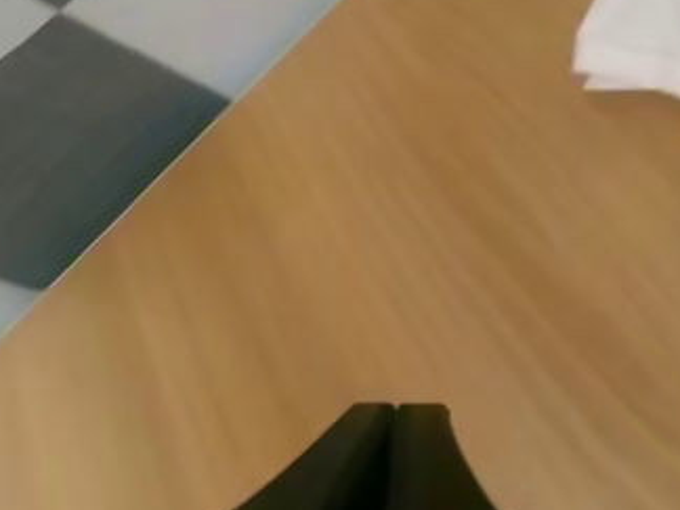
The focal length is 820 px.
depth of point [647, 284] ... 25.5 cm
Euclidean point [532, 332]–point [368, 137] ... 11.7 cm
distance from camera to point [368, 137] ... 34.7 cm
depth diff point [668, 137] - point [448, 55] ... -6.9 cm
